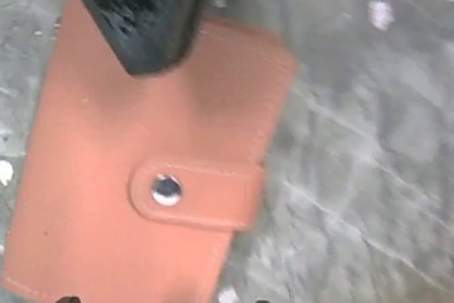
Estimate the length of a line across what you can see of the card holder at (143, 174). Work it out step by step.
Real span ≈ 7.9 cm
Edge pixels: (31, 139), (261, 199)
Span in pixels = √((261 − 31)² + (199 − 139)²) = 238 px
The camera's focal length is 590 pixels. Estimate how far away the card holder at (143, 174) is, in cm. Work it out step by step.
Distance from the camera = focal length × real span / span in pixels = 590 × 7.9 / 238 = 19.6 cm
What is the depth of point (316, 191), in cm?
21.2
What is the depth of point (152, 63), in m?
0.135
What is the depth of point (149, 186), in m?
0.188
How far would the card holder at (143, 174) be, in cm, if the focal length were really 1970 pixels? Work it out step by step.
Distance from the camera = focal length × real span / span in pixels = 1970 × 7.9 / 238 = 65.4 cm
